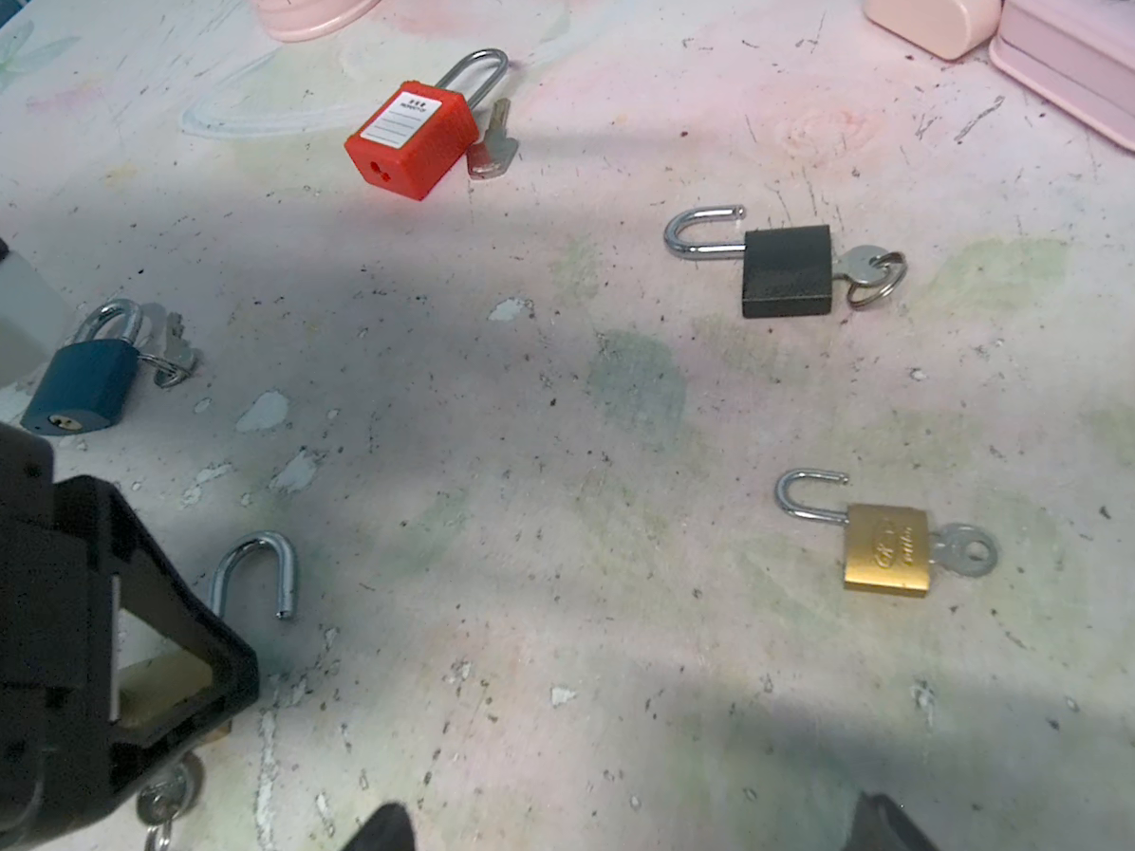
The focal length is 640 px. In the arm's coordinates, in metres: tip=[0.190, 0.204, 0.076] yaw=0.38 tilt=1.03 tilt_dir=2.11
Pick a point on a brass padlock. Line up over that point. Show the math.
Brass padlock: pixel (895, 550)
Spot straight below the gripper: (689, 849)
Offset right in the picture ~ 0.058 m
Offset up in the picture ~ 0.060 m
Picture right, in the arm's axes = (cos(yaw), sin(yaw)) = (cos(0.38), sin(0.38)) = (0.929, 0.371)
Picture up, in the arm's axes = (-sin(yaw), cos(yaw)) = (-0.371, 0.929)
Move = offset right * picture right + offset up * picture up = 0.058 * (0.929, 0.371) + 0.060 * (-0.371, 0.929) = (0.032, 0.077) m
Goal = tip + move = (0.190, 0.204) + (0.032, 0.077) = (0.222, 0.281) m
Length of the move = sqrt(0.032**2 + 0.077**2) = 0.083 m
Already lined up (within 0.02 m)? 0.083 >= 0.02, so no
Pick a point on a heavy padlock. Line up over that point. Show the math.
Heavy padlock: pixel (420, 132)
Spot straight below the gripper: (689, 849)
Offset right in the picture ~ -0.097 m
Offset up in the picture ~ 0.255 m
Picture right, in the arm's axes = (cos(yaw), sin(yaw)) = (cos(0.38), sin(0.38)) = (0.929, 0.371)
Picture up, in the arm's axes = (-sin(yaw), cos(yaw)) = (-0.371, 0.929)
Move = offset right * picture right + offset up * picture up = -0.097 * (0.929, 0.371) + 0.255 * (-0.371, 0.929) = (-0.185, 0.201) m
Goal = tip + move = (0.190, 0.204) + (-0.185, 0.201) = (0.005, 0.405) m
Length of the move = sqrt((-0.185)**2 + 0.201**2) = 0.273 m
Already lined up (within 0.02 m)? 0.273 >= 0.02, so no
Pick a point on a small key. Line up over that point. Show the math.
Small key: pixel (490, 156)
Spot straight below the gripper: (689, 849)
Offset right in the picture ~ -0.073 m
Offset up in the picture ~ 0.255 m
Picture right, in the arm's axes = (cos(yaw), sin(yaw)) = (cos(0.38), sin(0.38)) = (0.929, 0.371)
Picture up, in the arm's axes = (-sin(yaw), cos(yaw)) = (-0.371, 0.929)
Move = offset right * picture right + offset up * picture up = -0.073 * (0.929, 0.371) + 0.255 * (-0.371, 0.929) = (-0.162, 0.210) m
Goal = tip + move = (0.190, 0.204) + (-0.162, 0.210) = (0.028, 0.414) m
Length of the move = sqrt((-0.162)**2 + 0.210**2) = 0.265 m
Already lined up (within 0.02 m)? 0.265 >= 0.02, so no
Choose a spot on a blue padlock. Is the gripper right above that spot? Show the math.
Blue padlock: pixel (79, 400)
Spot straight below the gripper: (689, 849)
Offset right in the picture ~ -0.234 m
Offset up in the picture ~ 0.150 m
Picture right, in the arm's axes = (cos(yaw), sin(yaw)) = (cos(0.38), sin(0.38)) = (0.929, 0.371)
Picture up, in the arm's axes = (-sin(yaw), cos(yaw)) = (-0.371, 0.929)
Move = offset right * picture right + offset up * picture up = -0.234 * (0.929, 0.371) + 0.150 * (-0.371, 0.929) = (-0.273, 0.053) m
Goal = tip + move = (0.190, 0.204) + (-0.273, 0.053) = (-0.083, 0.257) m
Length of the move = sqrt((-0.273)**2 + 0.053**2) = 0.278 m
Lined up (within 0.02 m)? 0.278 >= 0.02, so no
